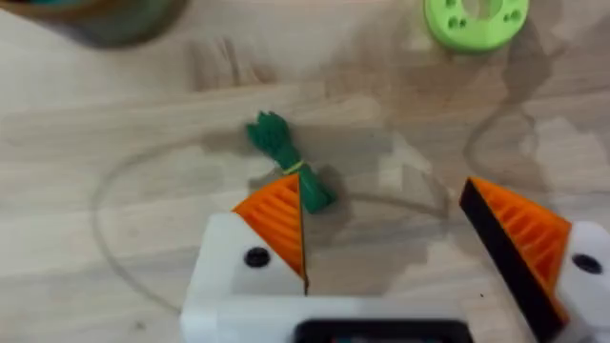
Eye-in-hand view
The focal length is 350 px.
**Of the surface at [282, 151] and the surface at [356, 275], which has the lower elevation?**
surface at [356, 275]

